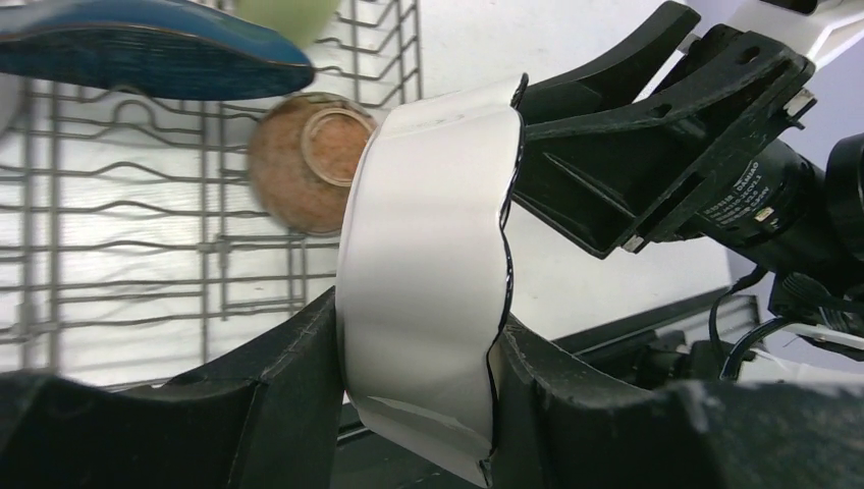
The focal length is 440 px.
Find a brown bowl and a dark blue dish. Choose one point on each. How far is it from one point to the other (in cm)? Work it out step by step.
Brown bowl: pixel (310, 137), depth ≈ 35.0 cm
Dark blue dish: pixel (172, 48), depth ≈ 26.4 cm
Gap across the image ≈ 6.9 cm
Depth gap = 35.0 − 26.4 = 8.6 cm
Distance = √(gap across the image² + depth gap²) = √(6.9² + 8.6²) = 11.0 cm
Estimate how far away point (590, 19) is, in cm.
62.0
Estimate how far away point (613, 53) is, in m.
0.214
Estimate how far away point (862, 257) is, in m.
0.201
